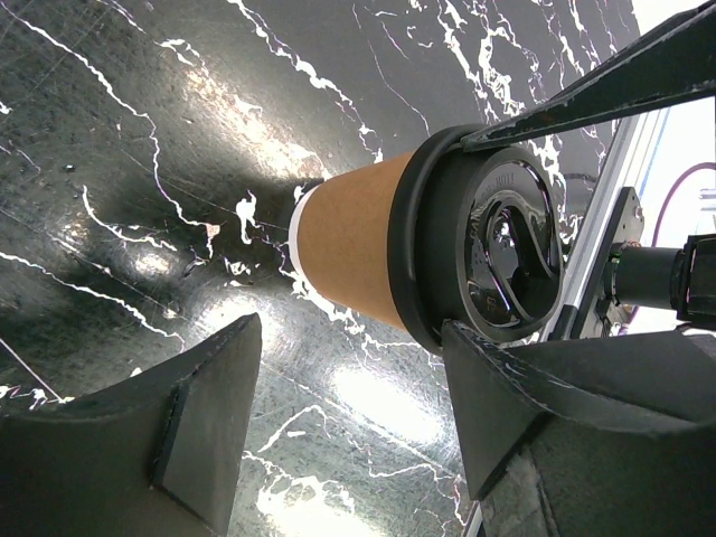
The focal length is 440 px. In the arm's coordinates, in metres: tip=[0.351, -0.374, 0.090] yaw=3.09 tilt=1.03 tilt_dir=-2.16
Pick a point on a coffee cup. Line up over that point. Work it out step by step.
Coffee cup: at (356, 252)
Spot straight below the gripper: (251, 306)
Gap right in the picture ~ 0.012 m
Gap up in the picture ~ 0.027 m
Picture right, in the arm's axes = (cos(yaw), sin(yaw)) = (cos(3.09), sin(3.09)) = (-0.999, 0.052)
Picture up, in the arm's axes = (-sin(yaw), cos(yaw)) = (-0.052, -0.999)
Move = gap right * picture right + gap up * picture up = 0.012 * (-0.999, 0.052) + 0.027 * (-0.052, -0.999) = (-0.013, -0.026) m
Goal = tip + move = (0.351, -0.374) + (-0.013, -0.026) = (0.338, -0.400) m
Length of the move = sqrt((-0.013)**2 + (-0.026)**2) = 0.029 m
Already lined up (within 0.02 m)? 0.029 >= 0.02, so no
